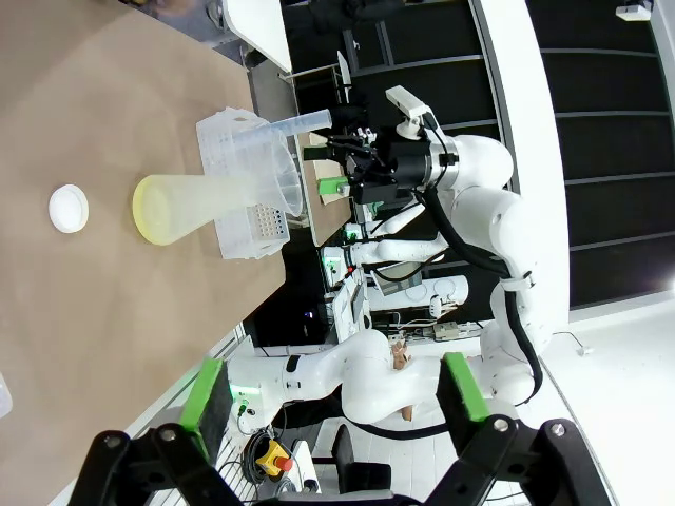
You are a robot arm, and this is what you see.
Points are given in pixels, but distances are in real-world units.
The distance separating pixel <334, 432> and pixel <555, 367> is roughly 8ft.
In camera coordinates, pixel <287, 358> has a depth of 3ft.
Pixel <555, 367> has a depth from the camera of 12ft.
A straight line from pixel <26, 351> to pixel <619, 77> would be 19ft long.
